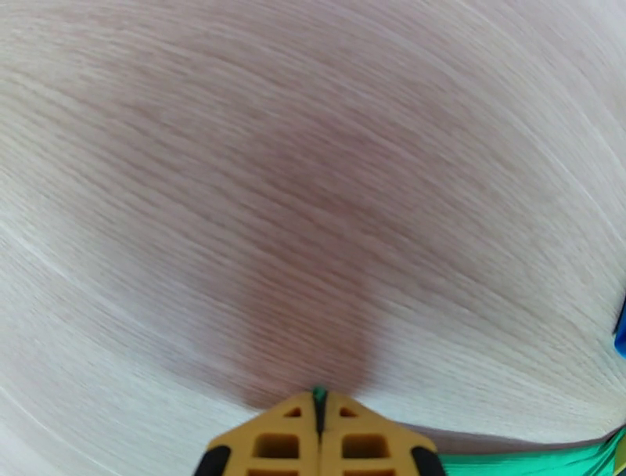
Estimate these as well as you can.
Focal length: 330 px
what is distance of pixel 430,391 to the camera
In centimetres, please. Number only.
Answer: 9.6
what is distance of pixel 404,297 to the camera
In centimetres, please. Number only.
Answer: 8.8
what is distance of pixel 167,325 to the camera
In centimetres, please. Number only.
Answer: 8.4
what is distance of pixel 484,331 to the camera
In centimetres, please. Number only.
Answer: 9.3
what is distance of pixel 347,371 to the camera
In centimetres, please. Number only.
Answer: 9.1
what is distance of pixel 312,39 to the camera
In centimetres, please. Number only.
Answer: 7.2
